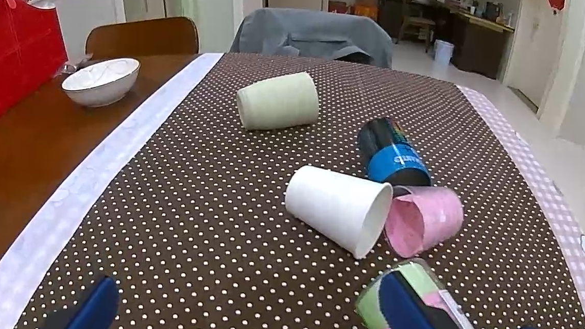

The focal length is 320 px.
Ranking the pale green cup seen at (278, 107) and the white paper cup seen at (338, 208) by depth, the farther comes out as the pale green cup.
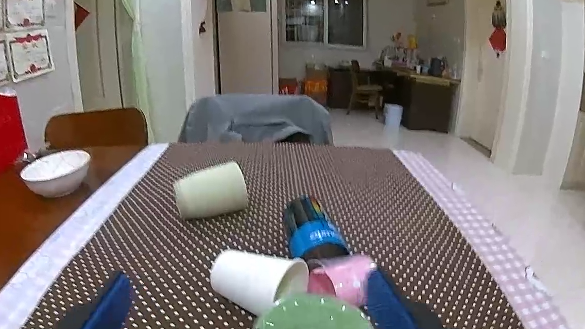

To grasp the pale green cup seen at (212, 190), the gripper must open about 7.6 cm.
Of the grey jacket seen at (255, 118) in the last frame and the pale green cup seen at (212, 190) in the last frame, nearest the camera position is the pale green cup.
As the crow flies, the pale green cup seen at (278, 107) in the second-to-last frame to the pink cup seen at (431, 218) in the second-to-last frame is 25.5 cm.
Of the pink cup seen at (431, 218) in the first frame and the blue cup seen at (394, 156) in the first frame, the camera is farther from the blue cup.
